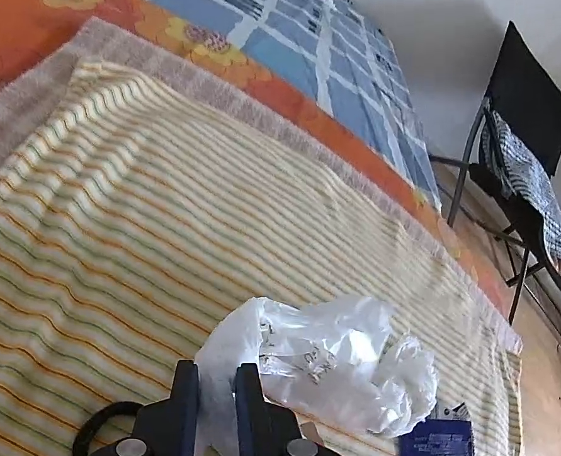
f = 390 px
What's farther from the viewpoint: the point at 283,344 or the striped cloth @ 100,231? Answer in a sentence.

Seen from the camera, of the point at 283,344 and the striped cloth @ 100,231 the further one is the striped cloth @ 100,231.

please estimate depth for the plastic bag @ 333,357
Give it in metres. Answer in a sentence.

The camera sees the plastic bag @ 333,357 at a depth of 0.163 m.

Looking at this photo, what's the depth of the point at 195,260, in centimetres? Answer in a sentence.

The point at 195,260 has a depth from the camera of 20.9 cm.

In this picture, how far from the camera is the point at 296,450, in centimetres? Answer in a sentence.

Measured from the camera, the point at 296,450 is 7.3 cm away.

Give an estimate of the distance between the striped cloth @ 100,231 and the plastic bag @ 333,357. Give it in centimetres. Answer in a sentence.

As the crow flies, the striped cloth @ 100,231 to the plastic bag @ 333,357 is 12.9 cm.

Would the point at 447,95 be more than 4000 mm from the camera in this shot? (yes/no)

No.

